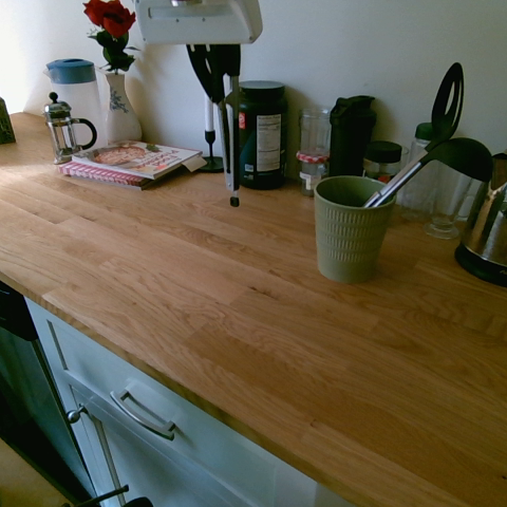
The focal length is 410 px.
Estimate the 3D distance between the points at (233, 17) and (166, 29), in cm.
12.1
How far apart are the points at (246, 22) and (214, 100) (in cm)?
15.1
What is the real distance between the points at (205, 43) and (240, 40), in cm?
6.7
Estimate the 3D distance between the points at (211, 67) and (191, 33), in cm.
5.6
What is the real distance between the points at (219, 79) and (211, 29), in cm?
8.9
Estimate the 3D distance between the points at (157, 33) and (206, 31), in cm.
8.9
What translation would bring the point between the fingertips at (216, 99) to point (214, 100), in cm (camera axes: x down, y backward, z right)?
0.6, 1.1, -0.1
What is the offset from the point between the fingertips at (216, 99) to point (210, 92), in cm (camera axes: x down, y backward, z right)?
-0.6, 1.8, -0.7
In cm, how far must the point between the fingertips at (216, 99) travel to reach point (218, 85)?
3.0
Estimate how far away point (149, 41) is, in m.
0.67
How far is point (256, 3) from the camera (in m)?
0.59
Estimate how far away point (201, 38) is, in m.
0.63
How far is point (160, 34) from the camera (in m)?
0.65
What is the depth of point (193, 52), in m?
0.66
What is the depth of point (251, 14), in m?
0.58
